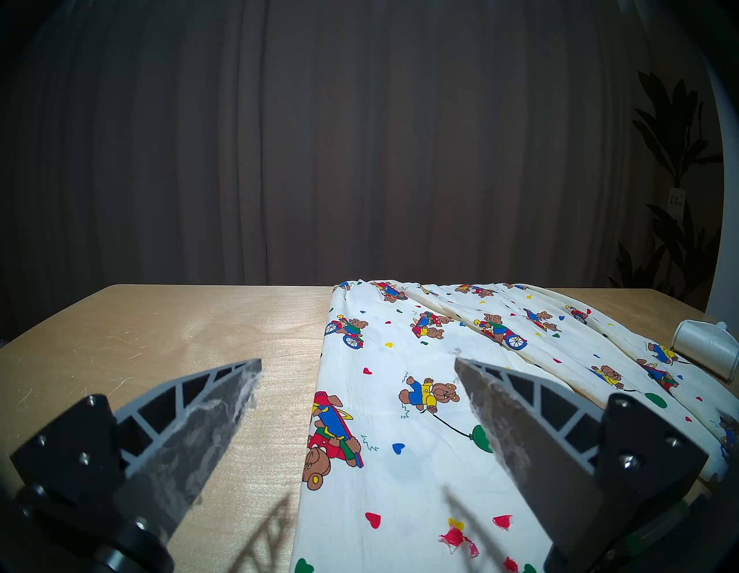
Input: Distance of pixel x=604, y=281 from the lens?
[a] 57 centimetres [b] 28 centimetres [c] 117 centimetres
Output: c
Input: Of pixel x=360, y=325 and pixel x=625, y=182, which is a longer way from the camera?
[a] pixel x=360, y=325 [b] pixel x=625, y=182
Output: b
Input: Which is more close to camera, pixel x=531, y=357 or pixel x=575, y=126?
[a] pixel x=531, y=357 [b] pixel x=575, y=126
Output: a
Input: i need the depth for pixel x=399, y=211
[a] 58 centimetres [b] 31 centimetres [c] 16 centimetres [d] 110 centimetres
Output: d
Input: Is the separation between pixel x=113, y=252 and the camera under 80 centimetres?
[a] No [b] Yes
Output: a
